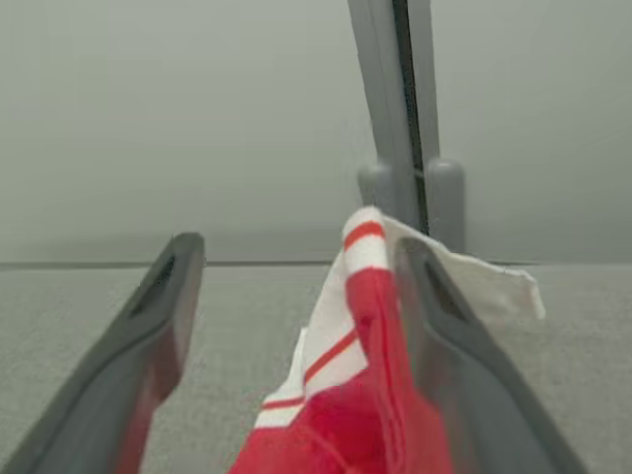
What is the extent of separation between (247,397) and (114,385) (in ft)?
0.584

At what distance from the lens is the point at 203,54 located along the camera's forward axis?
48.3cm

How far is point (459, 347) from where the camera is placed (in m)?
0.080

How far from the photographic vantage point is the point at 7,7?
48.9 cm

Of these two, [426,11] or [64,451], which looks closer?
[64,451]

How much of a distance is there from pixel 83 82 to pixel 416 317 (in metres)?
0.555

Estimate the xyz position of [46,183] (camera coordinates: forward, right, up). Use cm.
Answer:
(67.9, -36.8, 7.4)

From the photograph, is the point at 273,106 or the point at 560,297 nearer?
the point at 560,297

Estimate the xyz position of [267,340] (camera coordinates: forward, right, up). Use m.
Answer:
(0.269, -0.026, -0.054)

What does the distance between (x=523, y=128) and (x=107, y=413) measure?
18.92 inches

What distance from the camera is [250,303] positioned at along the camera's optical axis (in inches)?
11.64

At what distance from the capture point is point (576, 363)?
8.80 inches

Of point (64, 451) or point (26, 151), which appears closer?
point (64, 451)

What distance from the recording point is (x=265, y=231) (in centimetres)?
65.5

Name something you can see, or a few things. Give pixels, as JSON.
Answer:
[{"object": "cloth", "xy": [357, 437]}]

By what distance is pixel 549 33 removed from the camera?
0.407 metres

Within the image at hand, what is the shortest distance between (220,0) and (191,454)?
1.235 feet

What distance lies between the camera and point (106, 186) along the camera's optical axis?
0.655 metres
